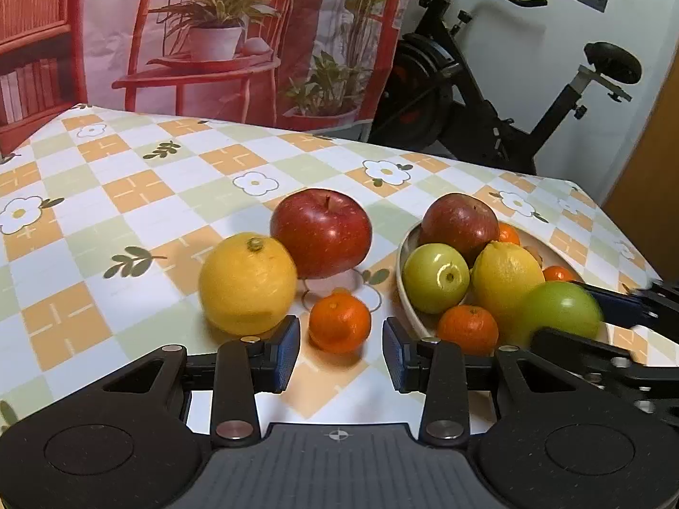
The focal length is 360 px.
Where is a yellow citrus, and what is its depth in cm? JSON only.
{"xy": [247, 280], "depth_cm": 16.8}
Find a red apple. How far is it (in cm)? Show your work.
Position in the image: (323, 228)
Edge pixels: (297, 192), (348, 268)
Size in the image = sqrt((348 - 297)**2 + (268 - 192)**2) = 92 px
Actual size ~ 5.9 cm
Distance = focal length * actual size / size in the image = 360 * 5.9 / 92 = 23.1 cm
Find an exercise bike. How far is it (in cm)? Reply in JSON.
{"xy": [419, 112], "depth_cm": 130.1}
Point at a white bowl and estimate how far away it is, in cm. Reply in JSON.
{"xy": [424, 323], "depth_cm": 22.8}
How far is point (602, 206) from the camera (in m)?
0.733
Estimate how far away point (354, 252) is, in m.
0.230
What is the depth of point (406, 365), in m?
0.102
